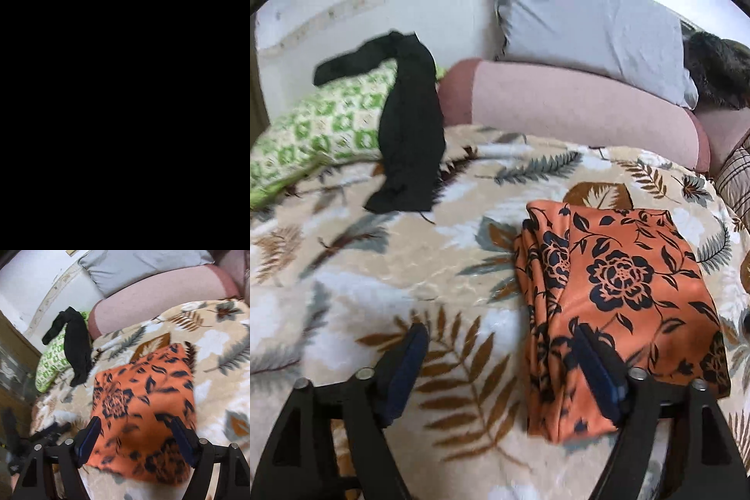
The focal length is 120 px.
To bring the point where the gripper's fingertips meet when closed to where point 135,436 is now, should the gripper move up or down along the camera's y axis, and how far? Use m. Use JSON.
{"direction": "down", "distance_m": 0.049}

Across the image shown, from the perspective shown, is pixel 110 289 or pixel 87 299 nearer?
pixel 110 289

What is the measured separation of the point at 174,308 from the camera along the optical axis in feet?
1.301

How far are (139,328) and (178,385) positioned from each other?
348mm

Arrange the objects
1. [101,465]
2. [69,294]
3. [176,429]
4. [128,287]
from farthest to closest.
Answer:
[69,294] → [128,287] → [101,465] → [176,429]

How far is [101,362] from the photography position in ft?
1.643

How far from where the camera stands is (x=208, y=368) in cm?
22.1

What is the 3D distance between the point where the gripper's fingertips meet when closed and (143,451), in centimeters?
7.0

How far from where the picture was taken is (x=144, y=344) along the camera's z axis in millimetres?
398

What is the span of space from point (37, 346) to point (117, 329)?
1.112 m

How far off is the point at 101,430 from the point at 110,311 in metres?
0.521

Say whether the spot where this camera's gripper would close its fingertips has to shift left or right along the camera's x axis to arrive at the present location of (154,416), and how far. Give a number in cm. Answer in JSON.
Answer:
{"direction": "right", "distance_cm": 3.4}

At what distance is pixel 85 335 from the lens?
0.583 meters

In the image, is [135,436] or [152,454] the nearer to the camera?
[152,454]

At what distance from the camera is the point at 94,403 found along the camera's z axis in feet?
0.910

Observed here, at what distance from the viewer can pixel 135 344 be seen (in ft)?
1.410

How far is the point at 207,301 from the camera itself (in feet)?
1.050

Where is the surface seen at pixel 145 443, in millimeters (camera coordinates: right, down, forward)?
(29, 102, 154)

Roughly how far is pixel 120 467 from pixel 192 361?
0.276m

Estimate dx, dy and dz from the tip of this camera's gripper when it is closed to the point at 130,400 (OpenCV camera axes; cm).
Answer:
(-0.1, 0.0, 9.6)

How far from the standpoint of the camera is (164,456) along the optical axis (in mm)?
125

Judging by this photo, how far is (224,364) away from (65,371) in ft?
2.304

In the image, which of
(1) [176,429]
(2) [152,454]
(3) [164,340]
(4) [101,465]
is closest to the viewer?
(1) [176,429]

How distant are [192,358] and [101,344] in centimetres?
42.8

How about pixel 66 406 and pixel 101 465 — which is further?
pixel 66 406

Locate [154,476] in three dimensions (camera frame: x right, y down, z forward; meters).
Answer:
(0.037, 0.136, 0.111)

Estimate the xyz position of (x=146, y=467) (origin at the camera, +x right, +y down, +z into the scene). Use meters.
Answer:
(0.028, 0.130, 0.127)
